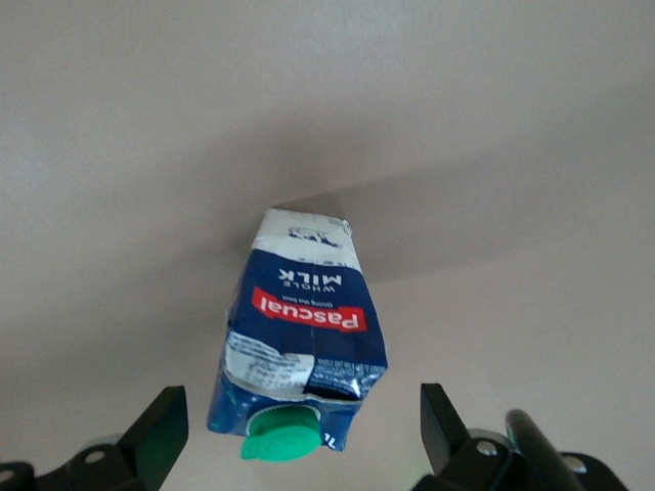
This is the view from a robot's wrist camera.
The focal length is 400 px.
* **approach-axis distance from the jaw tips to the milk @ (303, 327) (millimetres):** 22
* **the milk @ (303, 327) alignment move from the tool axis (millimetres):** left 1, then up 20
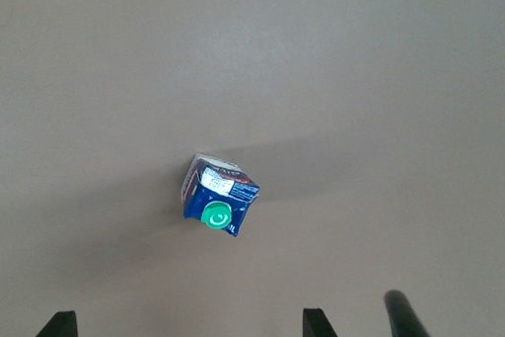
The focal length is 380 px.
* **approach-axis distance from the jaw tips to the milk @ (219, 197) (millimetres):** 273
* **the milk @ (219, 197) alignment move from the tool axis (millimetres):** right 18, then up 5
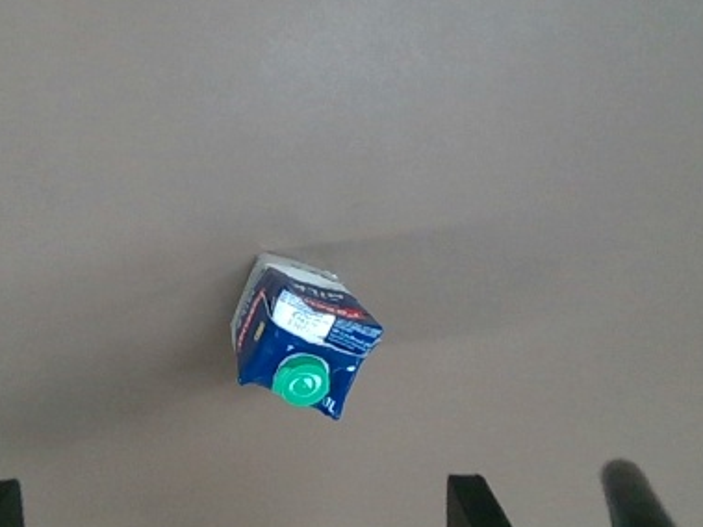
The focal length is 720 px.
* **approach-axis distance from the jaw tips to the milk @ (305, 336) (millimetres):** 265
